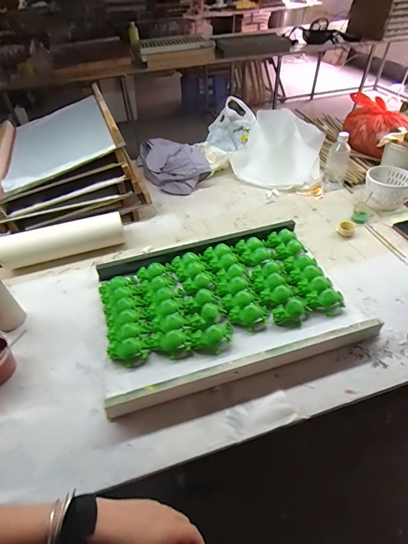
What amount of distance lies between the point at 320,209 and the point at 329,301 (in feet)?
1.42

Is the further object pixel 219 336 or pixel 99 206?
pixel 99 206

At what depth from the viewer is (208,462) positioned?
1.23 meters

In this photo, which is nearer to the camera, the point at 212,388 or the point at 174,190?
the point at 212,388

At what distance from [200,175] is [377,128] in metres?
0.68

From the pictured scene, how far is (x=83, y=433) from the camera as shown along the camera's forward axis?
578 millimetres

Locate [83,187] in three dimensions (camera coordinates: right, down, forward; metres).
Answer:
(-0.360, -0.254, 0.920)

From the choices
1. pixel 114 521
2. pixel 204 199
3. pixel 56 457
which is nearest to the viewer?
pixel 114 521

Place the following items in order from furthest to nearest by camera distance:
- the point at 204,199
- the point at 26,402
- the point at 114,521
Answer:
the point at 204,199
the point at 26,402
the point at 114,521

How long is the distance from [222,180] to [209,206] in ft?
0.59

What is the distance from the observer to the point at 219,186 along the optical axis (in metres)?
1.16

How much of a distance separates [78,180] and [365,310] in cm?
85.4

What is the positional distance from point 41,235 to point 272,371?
725 millimetres

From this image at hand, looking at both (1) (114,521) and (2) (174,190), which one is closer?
(1) (114,521)

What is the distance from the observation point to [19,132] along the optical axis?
1.20m

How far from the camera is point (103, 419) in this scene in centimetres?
58.9

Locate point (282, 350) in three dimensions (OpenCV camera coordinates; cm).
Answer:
(15.9, 16.0, 62.2)

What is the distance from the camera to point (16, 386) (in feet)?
2.10

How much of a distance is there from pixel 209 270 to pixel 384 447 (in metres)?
1.16

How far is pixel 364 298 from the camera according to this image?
755mm

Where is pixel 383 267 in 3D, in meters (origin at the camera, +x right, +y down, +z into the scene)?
(0.483, -0.011, 0.826)

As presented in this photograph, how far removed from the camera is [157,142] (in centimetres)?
133.9

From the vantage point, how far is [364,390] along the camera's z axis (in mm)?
605
